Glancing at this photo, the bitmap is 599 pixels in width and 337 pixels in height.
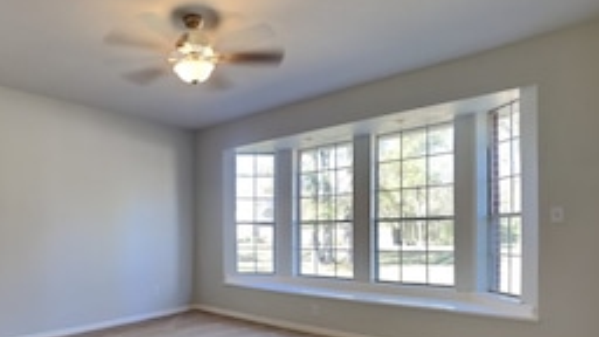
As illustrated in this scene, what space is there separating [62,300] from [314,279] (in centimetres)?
269

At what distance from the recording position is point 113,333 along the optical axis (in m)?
4.51

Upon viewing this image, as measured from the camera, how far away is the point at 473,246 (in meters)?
4.43

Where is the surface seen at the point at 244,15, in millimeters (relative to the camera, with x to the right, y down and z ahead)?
(-392, -929, 3069)

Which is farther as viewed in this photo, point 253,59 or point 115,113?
point 115,113

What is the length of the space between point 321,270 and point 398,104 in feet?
6.56

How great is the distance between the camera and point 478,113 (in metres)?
4.51

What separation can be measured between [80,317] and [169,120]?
2.44 metres

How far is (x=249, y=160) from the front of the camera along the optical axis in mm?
5966

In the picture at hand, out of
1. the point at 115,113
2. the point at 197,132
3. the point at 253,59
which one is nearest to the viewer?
the point at 253,59

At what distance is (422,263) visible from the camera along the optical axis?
15.5 ft

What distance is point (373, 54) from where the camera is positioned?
3974 mm

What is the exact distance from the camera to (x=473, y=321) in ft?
13.3

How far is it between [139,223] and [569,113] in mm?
4150

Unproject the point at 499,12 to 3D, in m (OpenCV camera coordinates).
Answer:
(1.18, -0.95, 3.44)

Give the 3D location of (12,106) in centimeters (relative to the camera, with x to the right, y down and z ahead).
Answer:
(-275, -58, 422)

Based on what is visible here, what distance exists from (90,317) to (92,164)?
5.31ft

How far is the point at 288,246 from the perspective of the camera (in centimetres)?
562

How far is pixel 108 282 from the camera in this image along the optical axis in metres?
4.91

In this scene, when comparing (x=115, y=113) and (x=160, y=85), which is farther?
(x=115, y=113)

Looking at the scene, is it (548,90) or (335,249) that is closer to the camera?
(548,90)

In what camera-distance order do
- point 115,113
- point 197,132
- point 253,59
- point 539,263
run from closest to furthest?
point 253,59 < point 539,263 < point 115,113 < point 197,132

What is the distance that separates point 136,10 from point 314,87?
2.15m
